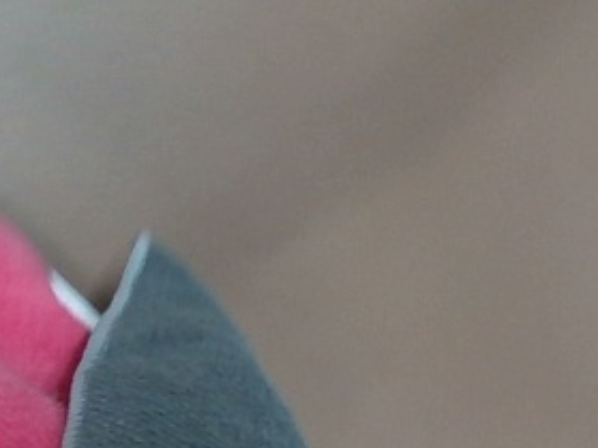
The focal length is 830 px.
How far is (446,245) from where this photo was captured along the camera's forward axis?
49.4 cm

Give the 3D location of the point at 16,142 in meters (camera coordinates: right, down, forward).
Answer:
(-0.128, -0.037, 0.397)

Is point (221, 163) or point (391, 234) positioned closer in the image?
point (221, 163)

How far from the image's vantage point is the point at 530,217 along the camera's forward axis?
0.520 m

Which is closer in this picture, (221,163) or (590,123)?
(221,163)

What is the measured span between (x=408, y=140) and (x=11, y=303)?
0.267 m

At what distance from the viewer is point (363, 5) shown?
467mm

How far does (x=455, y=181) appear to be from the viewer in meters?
0.495

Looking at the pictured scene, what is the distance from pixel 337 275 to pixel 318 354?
45 millimetres

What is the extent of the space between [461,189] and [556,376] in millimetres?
146

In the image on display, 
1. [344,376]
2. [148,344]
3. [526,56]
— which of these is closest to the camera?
[148,344]

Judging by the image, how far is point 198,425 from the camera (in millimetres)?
189

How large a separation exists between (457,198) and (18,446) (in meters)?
0.337

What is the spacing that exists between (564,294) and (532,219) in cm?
5.8

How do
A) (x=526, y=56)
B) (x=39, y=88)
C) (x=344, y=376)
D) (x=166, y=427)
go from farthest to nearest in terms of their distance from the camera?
(x=526, y=56)
(x=344, y=376)
(x=39, y=88)
(x=166, y=427)

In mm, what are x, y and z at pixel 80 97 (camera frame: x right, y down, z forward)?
(-102, -59, 408)

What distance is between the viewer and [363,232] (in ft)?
1.546

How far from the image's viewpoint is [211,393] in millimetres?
205

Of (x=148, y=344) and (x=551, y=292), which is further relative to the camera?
(x=551, y=292)

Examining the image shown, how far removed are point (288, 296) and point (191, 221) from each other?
67 millimetres

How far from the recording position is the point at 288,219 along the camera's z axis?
453 mm

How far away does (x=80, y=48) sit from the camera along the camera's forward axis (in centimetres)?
40.7

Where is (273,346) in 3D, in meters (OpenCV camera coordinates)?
(-0.013, 0.066, 0.451)
